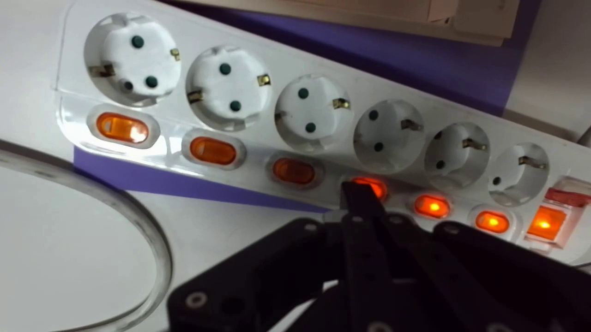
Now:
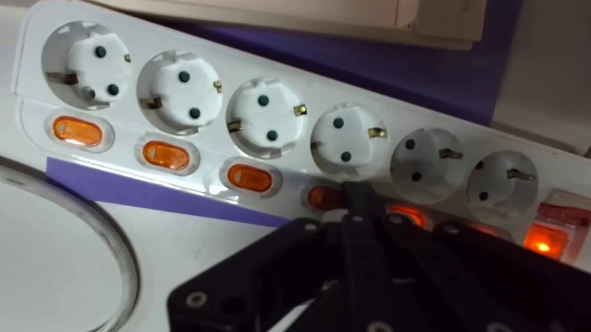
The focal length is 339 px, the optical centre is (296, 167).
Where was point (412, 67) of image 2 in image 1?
[438, 57]
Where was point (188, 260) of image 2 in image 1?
[219, 244]
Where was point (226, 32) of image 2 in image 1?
[261, 19]
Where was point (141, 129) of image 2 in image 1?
[188, 125]
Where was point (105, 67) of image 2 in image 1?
[142, 58]
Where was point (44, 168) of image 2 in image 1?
[72, 159]
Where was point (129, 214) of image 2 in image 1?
[162, 202]
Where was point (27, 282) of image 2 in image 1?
[59, 271]
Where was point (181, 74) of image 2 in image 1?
[222, 65]
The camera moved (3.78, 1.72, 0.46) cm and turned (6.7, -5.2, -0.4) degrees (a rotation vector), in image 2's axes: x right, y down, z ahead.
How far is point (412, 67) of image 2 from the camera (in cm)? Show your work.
In image 1: (438, 57)
Lens distortion: small
Without the rotation = (438, 57) rotated by (-6.7, 5.2, 0.4) degrees = (471, 97)
Disparity in x = 471 - 412 = 59 px
Pixels from centre = 471 - 296 = 175 px
Depth = (focal length * move right - pixels from centre * move ahead) / disparity = (339 * 3.78 - 175 * 0.46) / 59 = (1281.42 - 80.5) / 59 = 1200.92 / 59 = 20.4 cm
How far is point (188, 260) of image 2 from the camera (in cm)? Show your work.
In image 1: (219, 244)
Lens distortion: small
Without the rotation = (219, 244) rotated by (-6.7, 5.2, 0.4) degrees = (248, 285)
Disparity in x = 248 - 188 = 60 px
Pixels from centre = 248 - 296 = -48 px
Depth = (focal length * move right - pixels from centre * move ahead) / disparity = (339 * 3.78 - (-48) * 0.46) / 60 = (1281.42 - (-22.08)) / 60 = 1303.5 / 60 = 21.7 cm
